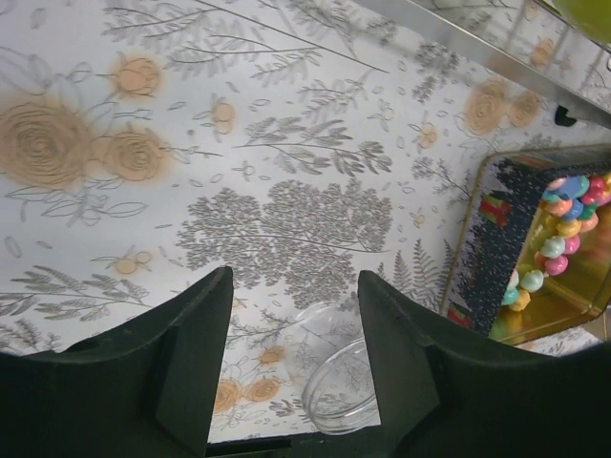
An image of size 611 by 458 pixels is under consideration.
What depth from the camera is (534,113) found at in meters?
0.29

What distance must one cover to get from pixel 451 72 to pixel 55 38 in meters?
0.22

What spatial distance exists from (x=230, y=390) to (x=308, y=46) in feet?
0.85

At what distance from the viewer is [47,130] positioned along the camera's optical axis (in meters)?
0.17

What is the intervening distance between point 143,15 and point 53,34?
0.04 metres

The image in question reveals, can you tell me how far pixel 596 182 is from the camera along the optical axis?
33.0cm

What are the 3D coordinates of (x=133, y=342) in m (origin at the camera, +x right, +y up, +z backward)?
(-0.034, -0.023, -0.077)

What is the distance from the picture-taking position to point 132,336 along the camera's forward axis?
81 millimetres

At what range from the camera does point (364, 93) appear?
229 mm

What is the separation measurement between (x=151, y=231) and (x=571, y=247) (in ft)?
1.27

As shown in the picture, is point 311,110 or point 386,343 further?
point 311,110

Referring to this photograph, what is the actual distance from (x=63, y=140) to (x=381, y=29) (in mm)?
181

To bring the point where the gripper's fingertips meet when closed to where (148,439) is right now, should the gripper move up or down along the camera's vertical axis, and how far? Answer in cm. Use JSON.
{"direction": "down", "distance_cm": 2.2}

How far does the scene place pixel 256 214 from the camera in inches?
9.39

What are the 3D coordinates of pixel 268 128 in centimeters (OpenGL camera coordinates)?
(-1.7, 6.0, -21.6)

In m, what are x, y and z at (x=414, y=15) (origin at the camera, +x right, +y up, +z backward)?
(0.047, 0.087, -0.149)

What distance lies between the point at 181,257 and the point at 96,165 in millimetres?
72

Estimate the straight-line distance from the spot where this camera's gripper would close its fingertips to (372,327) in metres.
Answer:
0.04

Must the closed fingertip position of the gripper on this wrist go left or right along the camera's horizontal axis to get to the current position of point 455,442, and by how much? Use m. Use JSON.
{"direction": "right", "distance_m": 0.029}

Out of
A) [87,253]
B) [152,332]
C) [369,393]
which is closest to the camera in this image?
[152,332]

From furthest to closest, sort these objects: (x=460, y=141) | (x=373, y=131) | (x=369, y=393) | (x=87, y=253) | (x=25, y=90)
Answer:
(x=369, y=393)
(x=460, y=141)
(x=373, y=131)
(x=87, y=253)
(x=25, y=90)

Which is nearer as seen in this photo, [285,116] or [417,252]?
[285,116]

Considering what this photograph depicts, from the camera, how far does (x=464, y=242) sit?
1.056ft

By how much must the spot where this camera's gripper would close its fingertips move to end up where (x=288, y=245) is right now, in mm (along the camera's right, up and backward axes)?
(-5, 9, -110)

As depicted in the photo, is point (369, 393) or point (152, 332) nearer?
point (152, 332)

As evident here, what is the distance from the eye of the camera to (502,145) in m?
0.29

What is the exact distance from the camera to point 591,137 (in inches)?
13.09
